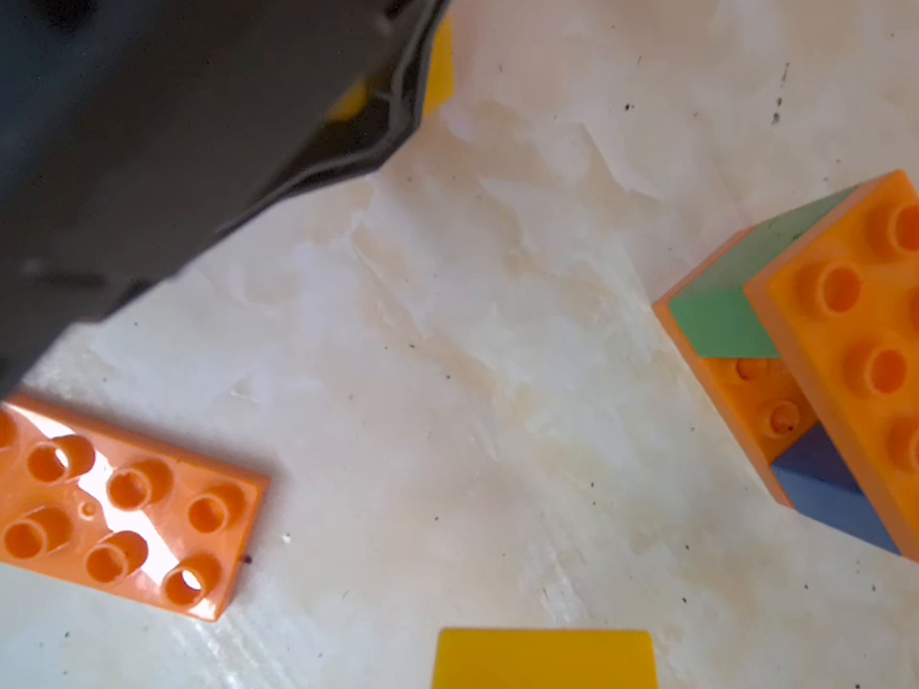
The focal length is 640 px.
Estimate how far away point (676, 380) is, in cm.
17.0
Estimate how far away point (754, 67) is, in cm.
16.4
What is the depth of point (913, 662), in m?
0.194
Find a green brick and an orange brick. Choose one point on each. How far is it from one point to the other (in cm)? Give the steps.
Green brick: at (723, 335), depth ≈ 13.9 cm
Orange brick: at (50, 493), depth ≈ 13.6 cm
Offset in the image plane ≈ 14.9 cm
Depth offset = 13.9 − 13.6 = 0.3 cm
Straight-line distance = √(offset in the image plane² + depth offset²) = √(14.9² + 0.3²) = 14.9 cm
